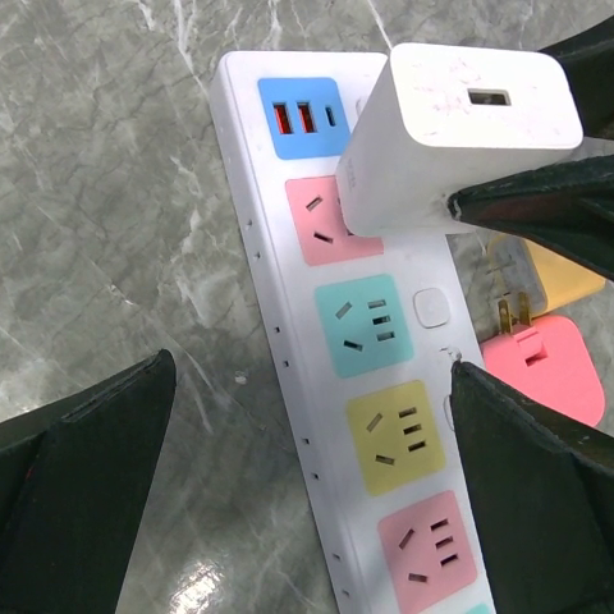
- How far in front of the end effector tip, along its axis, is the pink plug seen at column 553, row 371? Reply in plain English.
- Along where the gripper points, the separation between its tips and the pink plug seen at column 553, row 371 is 1.8 inches.
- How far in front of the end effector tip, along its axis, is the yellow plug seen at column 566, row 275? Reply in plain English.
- Along where the gripper points, the separation between its tips and the yellow plug seen at column 566, row 275 is 3.2 inches.
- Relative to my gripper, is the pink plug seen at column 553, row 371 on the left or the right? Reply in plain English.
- The lateral correction needed for the pink plug seen at column 553, row 371 is to the right.
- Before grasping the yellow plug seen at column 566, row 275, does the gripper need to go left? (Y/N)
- N
